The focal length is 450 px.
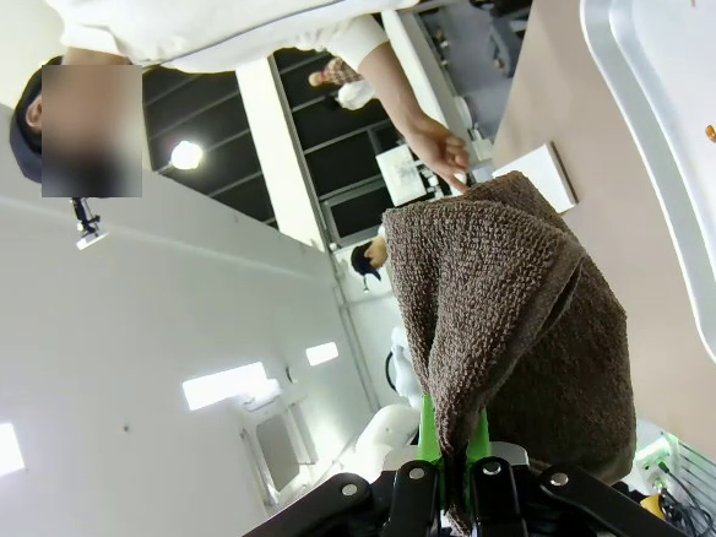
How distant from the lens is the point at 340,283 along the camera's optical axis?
5714 millimetres

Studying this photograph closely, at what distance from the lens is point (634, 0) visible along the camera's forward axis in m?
0.273

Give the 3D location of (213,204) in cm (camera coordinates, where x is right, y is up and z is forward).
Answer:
(-120.3, 54.5, 359.2)

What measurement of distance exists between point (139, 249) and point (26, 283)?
90.7cm

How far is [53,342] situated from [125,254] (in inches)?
31.74

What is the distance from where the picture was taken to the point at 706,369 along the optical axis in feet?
1.138

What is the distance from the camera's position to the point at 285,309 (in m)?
4.191

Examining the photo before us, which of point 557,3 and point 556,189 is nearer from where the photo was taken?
point 557,3

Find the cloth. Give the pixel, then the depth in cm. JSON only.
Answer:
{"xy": [505, 340], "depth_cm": 11.3}

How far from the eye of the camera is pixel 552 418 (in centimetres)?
13.9

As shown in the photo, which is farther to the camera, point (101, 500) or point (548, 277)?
point (101, 500)

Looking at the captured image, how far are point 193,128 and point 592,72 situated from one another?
6.136 m

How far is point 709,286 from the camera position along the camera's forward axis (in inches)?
11.92

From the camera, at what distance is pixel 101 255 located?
6.856 feet

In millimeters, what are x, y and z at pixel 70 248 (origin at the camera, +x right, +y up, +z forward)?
(-1407, 114, 1882)

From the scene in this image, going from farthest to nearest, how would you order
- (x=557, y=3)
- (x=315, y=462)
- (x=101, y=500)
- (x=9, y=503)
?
(x=315, y=462) > (x=101, y=500) > (x=9, y=503) > (x=557, y=3)

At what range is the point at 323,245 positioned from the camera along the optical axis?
19.208 feet

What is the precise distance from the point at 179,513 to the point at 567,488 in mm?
2329
